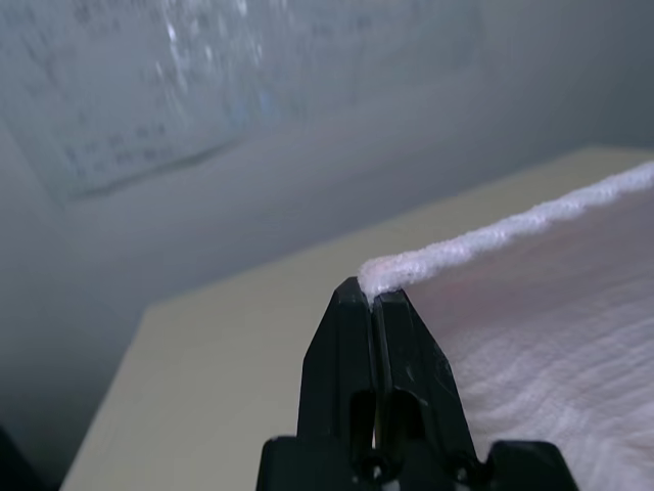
<question>How much more depth does the spot at pixel (366, 17) have than the spot at pixel (593, 170)?</question>
<answer>169 millimeters</answer>
<question>How much more depth does the spot at pixel (466, 171) have than the spot at pixel (286, 65)?</question>
<answer>230 millimeters</answer>
<question>How much more depth does the spot at pixel (192, 128) have than the spot at pixel (269, 330)?</question>
<answer>415 millimeters</answer>
<question>distance the spot at pixel (466, 171) and the spot at pixel (234, 391)</question>
<answer>1083 millimeters</answer>
<question>What is the true 3D distance from the spot at pixel (269, 330) to the spot at pixel (286, 65)?</question>
<answer>777 millimeters</answer>
<question>How far off is the spot at pixel (234, 391) from whoever took this picture?</question>
<answer>564 millimeters</answer>
<question>Not the pixel distance, the real one: how far is the spot at pixel (366, 17) from the spot at pixel (192, 128)?</question>
<answer>573 millimeters</answer>
